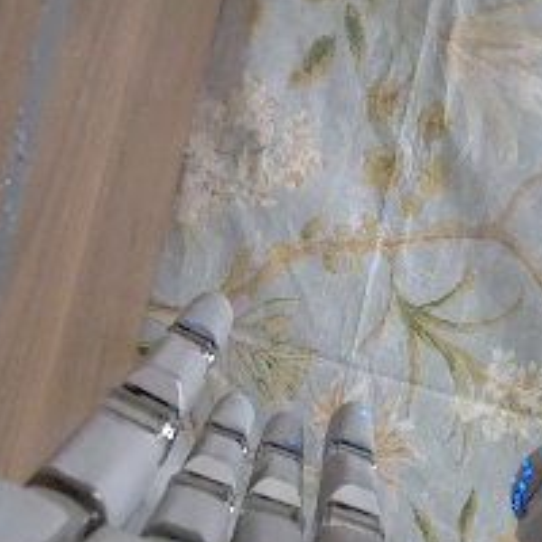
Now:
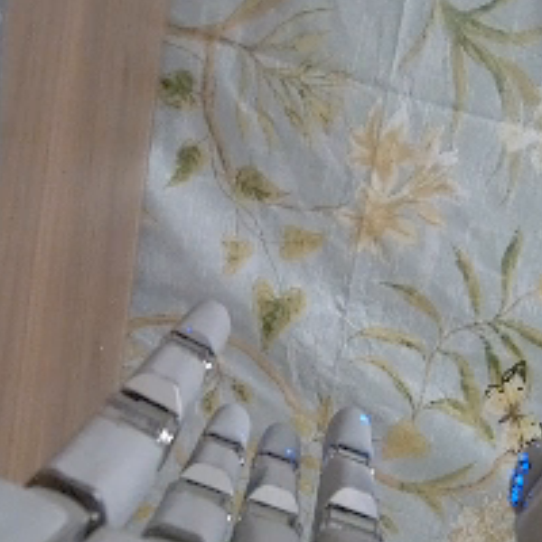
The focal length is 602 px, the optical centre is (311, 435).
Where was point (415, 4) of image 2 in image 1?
[374, 297]
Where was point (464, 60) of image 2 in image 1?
[419, 344]
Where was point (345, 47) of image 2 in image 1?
[311, 329]
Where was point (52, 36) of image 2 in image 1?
[30, 361]
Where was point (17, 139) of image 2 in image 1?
out of view
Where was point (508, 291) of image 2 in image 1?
out of view
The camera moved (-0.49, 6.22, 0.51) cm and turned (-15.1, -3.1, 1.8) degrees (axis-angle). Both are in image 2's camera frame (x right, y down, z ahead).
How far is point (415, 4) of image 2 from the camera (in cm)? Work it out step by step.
Same point in image 1: (374, 297)
Lens distortion: small, but non-square pixels can throw off triangulation
Depth by eye ≈ 44.8 cm
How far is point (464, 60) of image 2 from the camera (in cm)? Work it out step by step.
Same point in image 1: (419, 344)
Lens distortion: small, but non-square pixels can throw off triangulation
Depth by eye ≈ 46.2 cm
